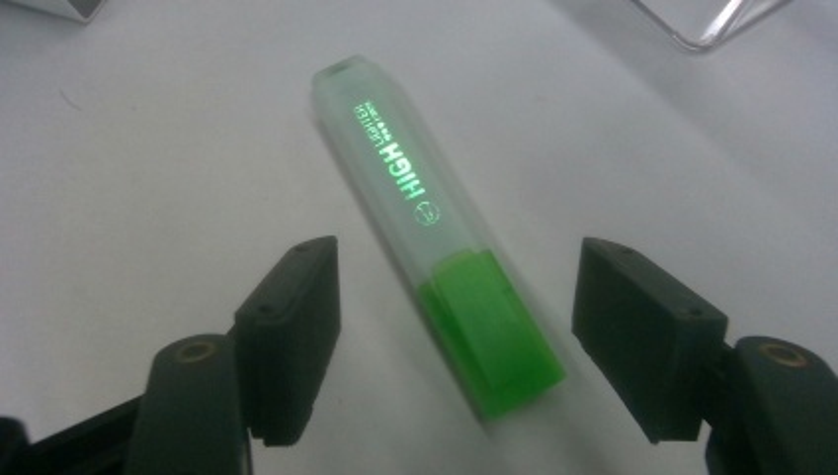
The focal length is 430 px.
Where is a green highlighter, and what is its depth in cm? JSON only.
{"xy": [435, 268], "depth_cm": 11.9}
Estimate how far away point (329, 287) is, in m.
0.092
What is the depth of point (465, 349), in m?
0.113
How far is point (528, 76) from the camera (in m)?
0.154
